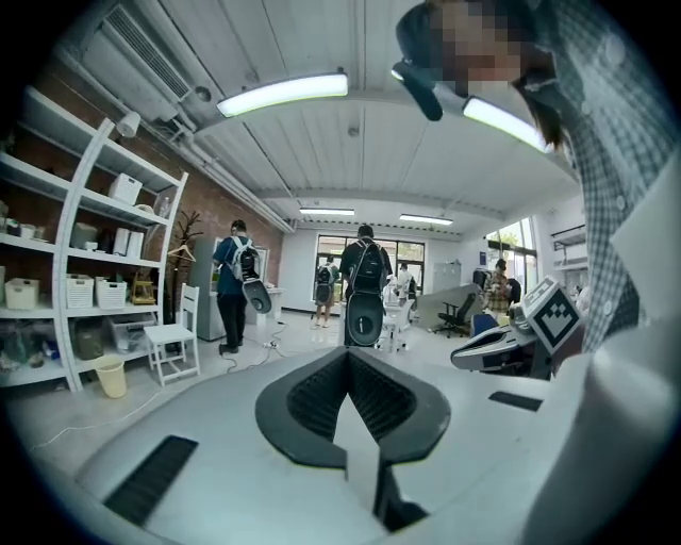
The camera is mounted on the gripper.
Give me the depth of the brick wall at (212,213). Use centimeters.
214
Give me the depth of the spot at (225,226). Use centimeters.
247
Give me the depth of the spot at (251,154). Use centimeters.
198
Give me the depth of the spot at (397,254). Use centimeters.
468
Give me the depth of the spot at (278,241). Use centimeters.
457
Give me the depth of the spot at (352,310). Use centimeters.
140
